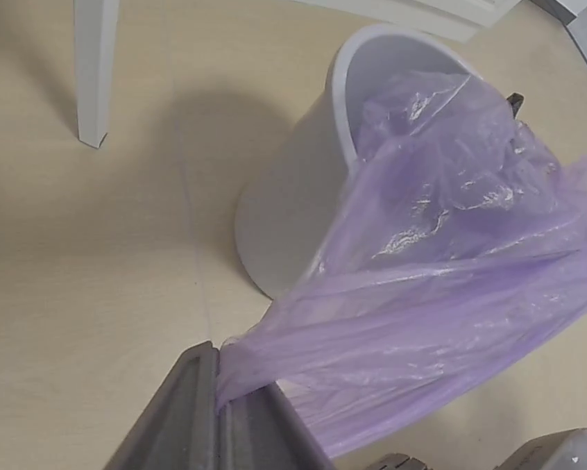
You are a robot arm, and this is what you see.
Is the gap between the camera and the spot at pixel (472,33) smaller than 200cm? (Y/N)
Y
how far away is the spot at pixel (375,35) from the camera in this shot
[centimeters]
24.3cm
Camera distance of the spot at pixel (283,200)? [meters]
0.284m
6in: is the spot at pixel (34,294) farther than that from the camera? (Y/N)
Y
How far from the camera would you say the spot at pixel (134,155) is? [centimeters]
37.3cm
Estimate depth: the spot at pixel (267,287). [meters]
0.386m
